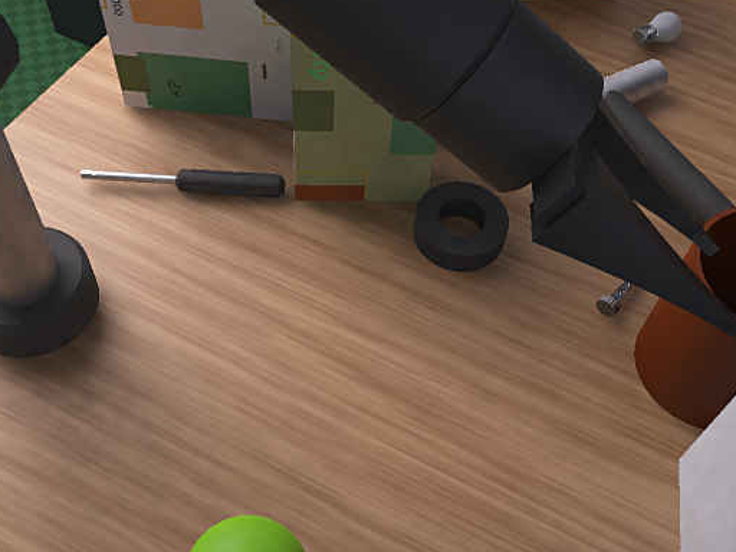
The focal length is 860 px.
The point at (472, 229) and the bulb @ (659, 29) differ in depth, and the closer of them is the point at (472, 229).
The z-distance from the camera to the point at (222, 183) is 58.1 cm.
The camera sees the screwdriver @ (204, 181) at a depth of 58.1 cm.
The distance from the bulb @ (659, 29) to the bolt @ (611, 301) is 27.5 cm.
